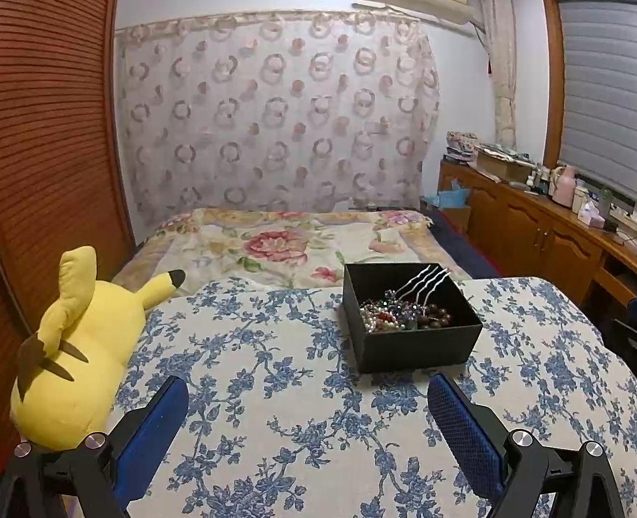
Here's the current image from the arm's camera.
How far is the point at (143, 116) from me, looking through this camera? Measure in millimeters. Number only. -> 1683
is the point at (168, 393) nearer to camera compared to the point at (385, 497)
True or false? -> True.
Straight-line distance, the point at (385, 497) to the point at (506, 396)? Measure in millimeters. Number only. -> 172
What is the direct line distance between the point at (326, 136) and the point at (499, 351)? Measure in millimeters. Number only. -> 1973
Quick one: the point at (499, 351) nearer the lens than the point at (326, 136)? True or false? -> True.
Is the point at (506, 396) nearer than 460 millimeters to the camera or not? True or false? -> True.
